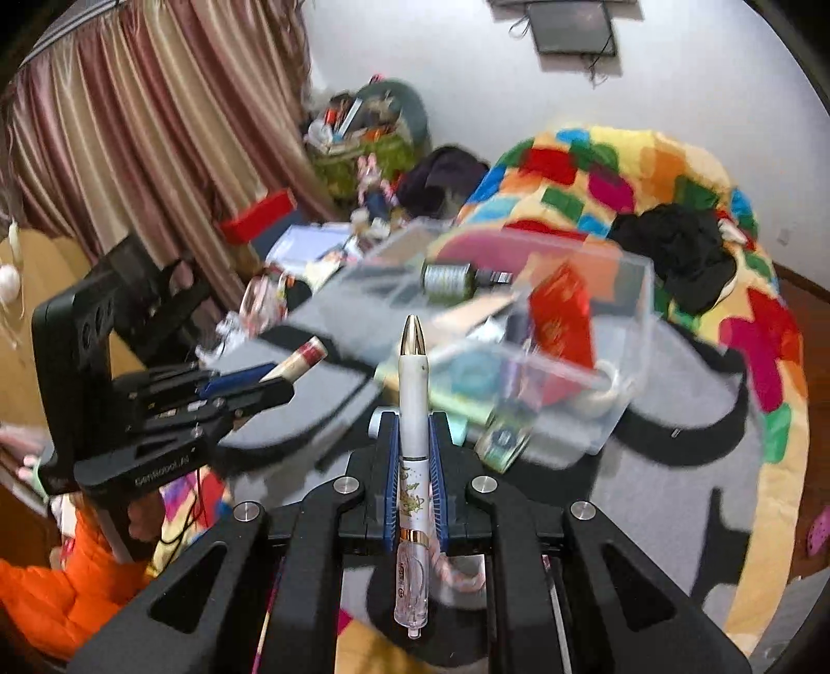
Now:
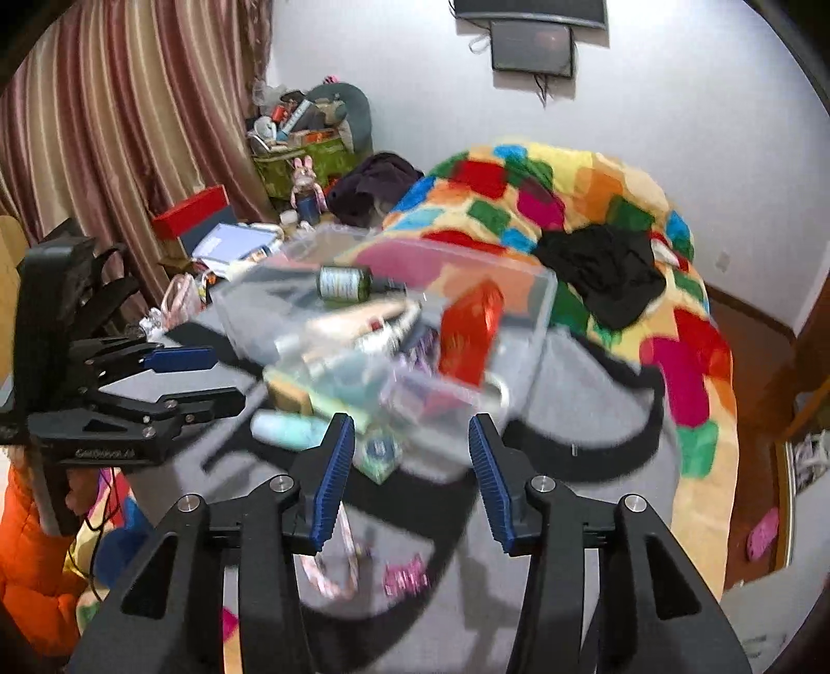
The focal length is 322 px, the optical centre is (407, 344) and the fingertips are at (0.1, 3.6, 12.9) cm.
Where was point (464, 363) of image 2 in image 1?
[569, 350]
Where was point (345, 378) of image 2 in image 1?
[464, 371]
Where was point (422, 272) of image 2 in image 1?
[512, 263]
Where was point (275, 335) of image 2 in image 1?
[380, 332]
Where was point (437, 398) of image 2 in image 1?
[554, 386]
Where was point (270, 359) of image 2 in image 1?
[379, 356]
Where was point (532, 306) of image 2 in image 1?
[621, 292]
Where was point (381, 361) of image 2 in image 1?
[500, 352]
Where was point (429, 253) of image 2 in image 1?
[519, 243]
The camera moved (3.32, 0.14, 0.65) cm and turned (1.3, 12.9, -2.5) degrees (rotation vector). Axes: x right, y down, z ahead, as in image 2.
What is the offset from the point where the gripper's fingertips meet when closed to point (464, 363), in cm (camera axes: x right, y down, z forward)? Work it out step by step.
In image 1: (569, 350)
Lens distortion: too large to triangulate
Estimated depth ≈ 23.6 cm
Right of the camera = (x - centre x) × depth / focal length = (464 - 407) × 23.6 / 322 = 4.2 cm
Down from the camera = (y - centre y) × depth / focal length = (363 - 344) × 23.6 / 322 = 1.4 cm
From the fingertips = (right, down, depth) - fingertips = (4.2, 1.4, 23.6) - (0.1, 3.6, 12.9) = (4.1, -2.2, 10.7) cm
Between the fingers? no
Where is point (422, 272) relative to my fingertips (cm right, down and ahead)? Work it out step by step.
In image 1: (512, 263)
Lens distortion: too large to triangulate
Estimated depth ≈ 31.8 cm
Right of the camera = (x - centre x) × depth / focal length = (422 - 407) × 31.8 / 322 = 1.5 cm
Down from the camera = (y - centre y) × depth / focal length = (272 - 344) × 31.8 / 322 = -7.1 cm
From the fingertips = (right, down, depth) - fingertips = (1.5, -7.1, 31.8) - (0.1, 3.6, 12.9) = (1.4, -10.7, 18.9) cm
Between the fingers? no
